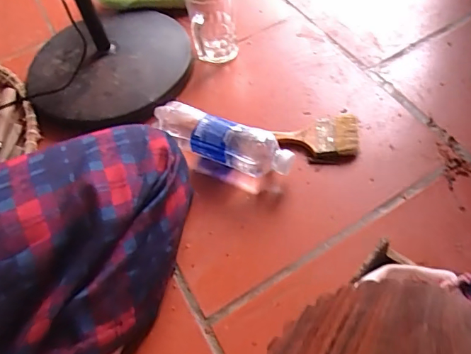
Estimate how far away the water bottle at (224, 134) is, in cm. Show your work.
Endpoints: (154, 116), (292, 162)
Real size ≈ 20.4 cm
Size in the image = √((292 − 154)² + (162 − 116)²) = 145 px
Focal length ≈ 460 px
Distance = focal length × real size ÷ size in the image = 460 × 20.4 ÷ 145 = 64.7 cm
